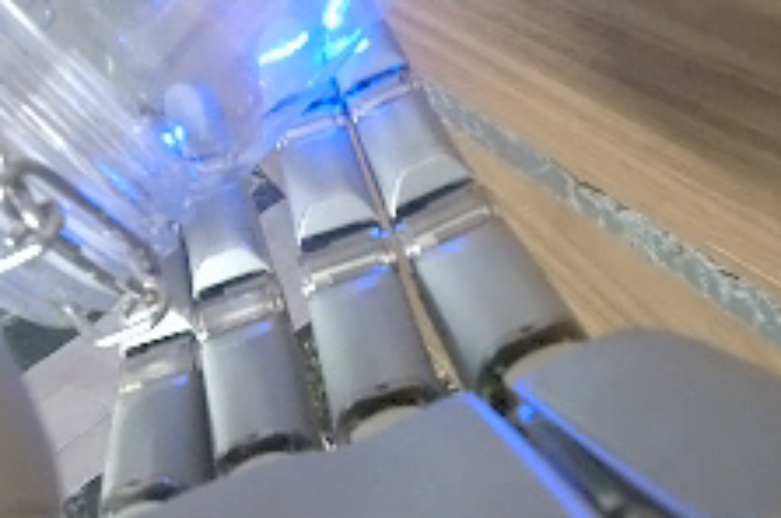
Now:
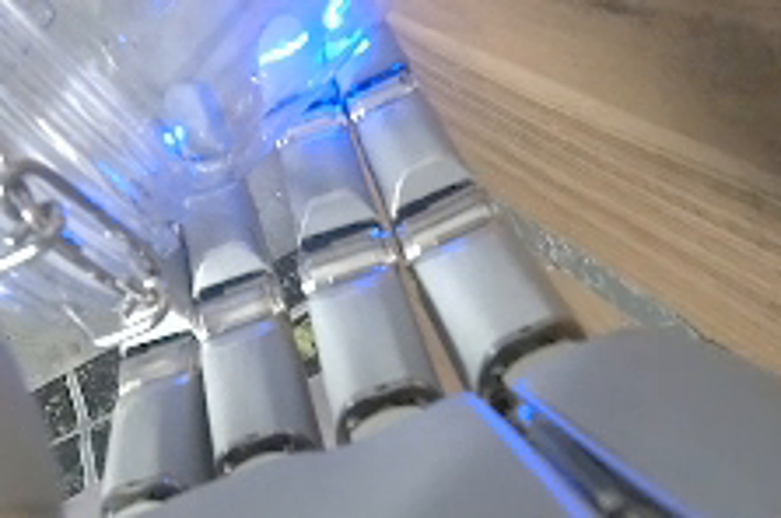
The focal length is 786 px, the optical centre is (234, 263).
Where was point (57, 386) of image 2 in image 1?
out of view
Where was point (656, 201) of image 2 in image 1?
[523, 41]
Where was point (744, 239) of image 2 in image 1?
[610, 78]
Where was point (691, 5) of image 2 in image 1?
out of view
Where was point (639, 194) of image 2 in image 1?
[506, 34]
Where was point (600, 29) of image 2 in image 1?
out of view
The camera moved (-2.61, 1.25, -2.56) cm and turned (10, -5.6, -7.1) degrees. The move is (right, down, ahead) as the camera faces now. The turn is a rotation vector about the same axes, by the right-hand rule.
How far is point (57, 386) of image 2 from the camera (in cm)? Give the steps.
Match in image 1: out of view, so can't triangulate
Estimated depth: about 94.7 cm
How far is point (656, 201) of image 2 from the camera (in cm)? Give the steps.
Match in image 1: (523, 41)
Lens distortion: small, but non-square pixels can throw off triangulation
Estimated depth: about 29.6 cm
